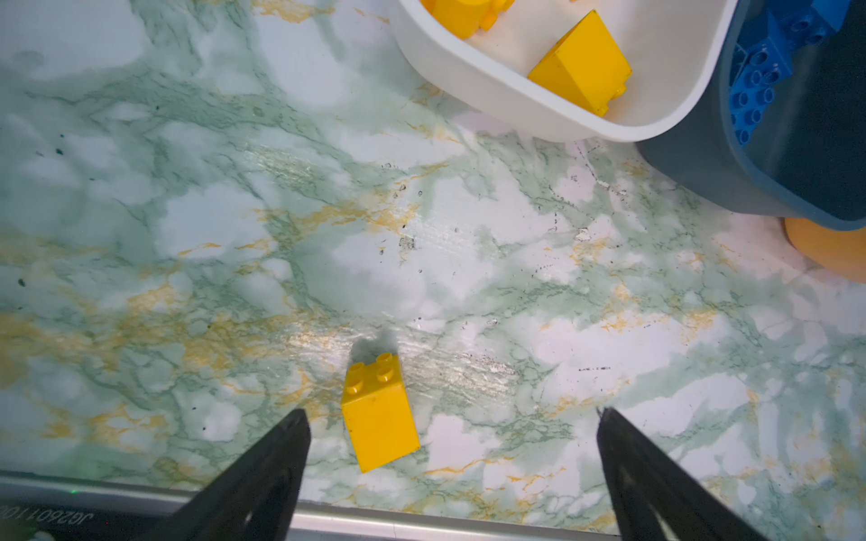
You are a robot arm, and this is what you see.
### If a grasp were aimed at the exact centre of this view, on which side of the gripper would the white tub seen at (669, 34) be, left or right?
right

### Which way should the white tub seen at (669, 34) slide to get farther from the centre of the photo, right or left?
right

